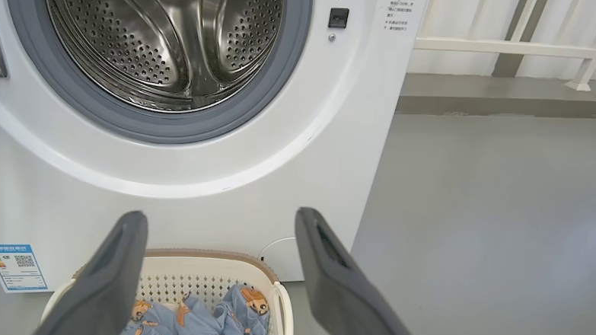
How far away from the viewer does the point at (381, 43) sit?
About 453 millimetres.
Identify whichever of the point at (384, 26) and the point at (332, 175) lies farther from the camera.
The point at (332, 175).
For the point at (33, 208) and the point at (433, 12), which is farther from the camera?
The point at (433, 12).
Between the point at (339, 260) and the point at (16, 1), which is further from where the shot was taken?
The point at (16, 1).
